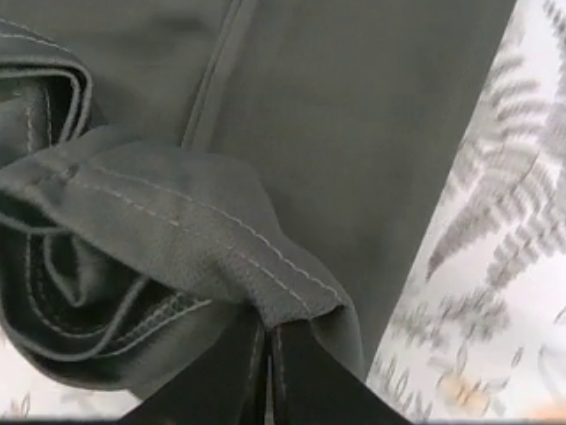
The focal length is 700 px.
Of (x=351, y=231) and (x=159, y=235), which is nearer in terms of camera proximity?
(x=159, y=235)

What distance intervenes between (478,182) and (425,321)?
0.05 metres

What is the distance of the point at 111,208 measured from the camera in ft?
0.47

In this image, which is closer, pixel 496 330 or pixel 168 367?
pixel 168 367

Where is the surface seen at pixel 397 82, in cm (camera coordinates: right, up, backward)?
(4.0, 4.6, -24.3)

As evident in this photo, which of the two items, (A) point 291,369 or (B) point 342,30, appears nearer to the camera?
(A) point 291,369

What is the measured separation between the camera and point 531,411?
241mm

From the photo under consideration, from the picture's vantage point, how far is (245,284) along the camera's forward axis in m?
0.13

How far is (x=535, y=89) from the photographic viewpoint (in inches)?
9.30

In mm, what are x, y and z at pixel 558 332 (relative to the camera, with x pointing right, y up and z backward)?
(95, -41, -239)

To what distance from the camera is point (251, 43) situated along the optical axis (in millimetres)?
247

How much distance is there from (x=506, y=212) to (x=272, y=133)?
0.284 feet

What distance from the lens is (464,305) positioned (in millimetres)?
244

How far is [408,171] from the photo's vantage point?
0.802ft

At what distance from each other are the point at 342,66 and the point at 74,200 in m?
0.13

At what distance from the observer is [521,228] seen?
239mm

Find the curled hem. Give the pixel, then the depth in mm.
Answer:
(152,233), 137 mm

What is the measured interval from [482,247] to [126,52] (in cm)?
14.7
